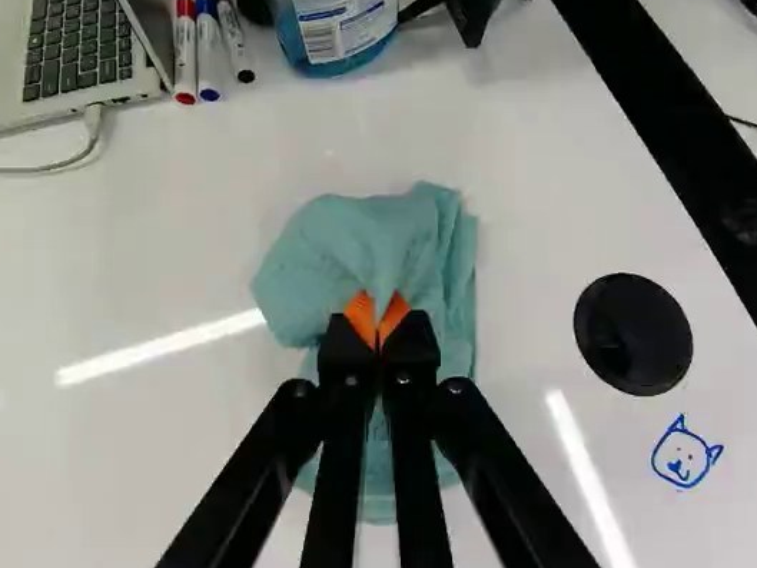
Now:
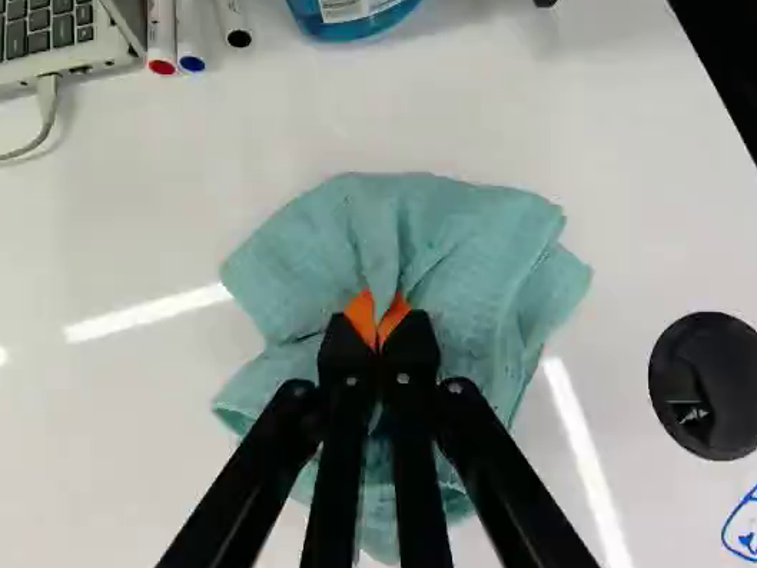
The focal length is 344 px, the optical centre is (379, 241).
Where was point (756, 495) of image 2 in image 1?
[679, 426]
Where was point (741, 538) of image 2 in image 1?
[670, 465]
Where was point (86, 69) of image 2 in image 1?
[125, 100]
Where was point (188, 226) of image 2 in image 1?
[201, 216]
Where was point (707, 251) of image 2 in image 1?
[617, 226]
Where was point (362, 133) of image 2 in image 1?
[340, 144]
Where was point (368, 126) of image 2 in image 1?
[345, 139]
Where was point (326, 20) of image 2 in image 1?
[312, 62]
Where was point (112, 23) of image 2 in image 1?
[149, 65]
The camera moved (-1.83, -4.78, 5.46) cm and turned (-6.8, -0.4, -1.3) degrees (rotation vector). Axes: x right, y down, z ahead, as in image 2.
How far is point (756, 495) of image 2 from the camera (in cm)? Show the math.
Match in image 1: (679, 426)
Lens distortion: too large to triangulate
Depth by eye ~ 19.7 cm
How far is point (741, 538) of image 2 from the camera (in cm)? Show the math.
Match in image 1: (670, 465)
Lens distortion: too large to triangulate
Depth by eye ~ 19.3 cm
